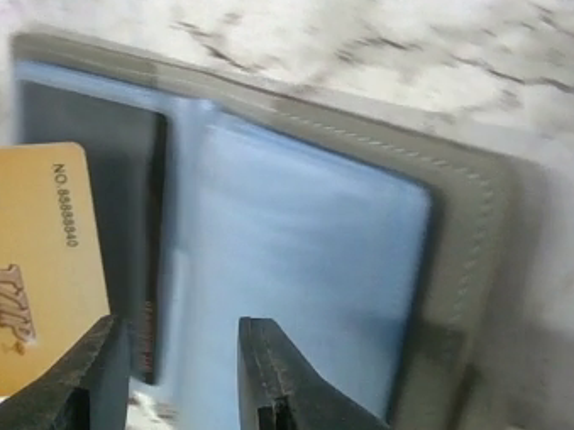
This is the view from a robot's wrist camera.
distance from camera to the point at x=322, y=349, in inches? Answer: 6.8 in from the camera.
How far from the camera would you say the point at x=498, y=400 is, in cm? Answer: Roughly 16.4 cm from the viewpoint.
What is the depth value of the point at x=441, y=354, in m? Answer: Approximately 0.160 m.
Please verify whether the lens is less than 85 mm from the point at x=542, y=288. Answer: No
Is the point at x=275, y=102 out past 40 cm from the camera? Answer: No
